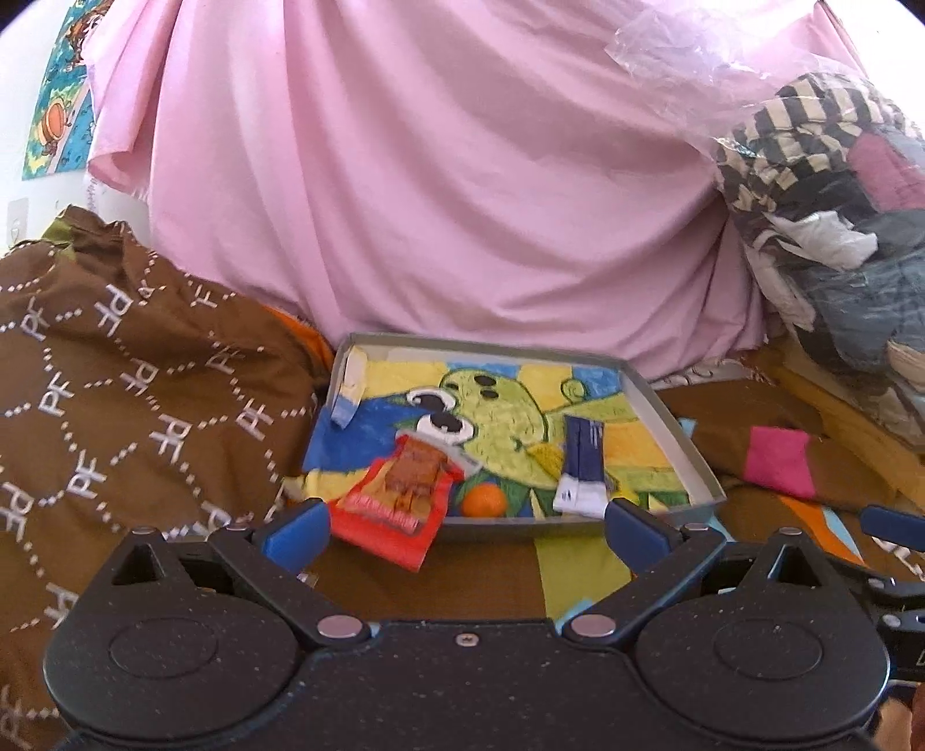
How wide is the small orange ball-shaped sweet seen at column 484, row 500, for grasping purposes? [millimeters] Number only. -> 32
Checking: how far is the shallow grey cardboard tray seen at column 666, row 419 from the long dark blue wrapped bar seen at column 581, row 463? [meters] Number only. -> 0.152
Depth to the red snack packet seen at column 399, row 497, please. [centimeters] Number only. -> 29.4
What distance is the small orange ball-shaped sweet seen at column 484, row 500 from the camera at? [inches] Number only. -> 12.0
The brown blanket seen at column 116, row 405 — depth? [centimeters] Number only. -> 23.8
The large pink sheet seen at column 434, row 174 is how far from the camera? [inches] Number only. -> 17.2
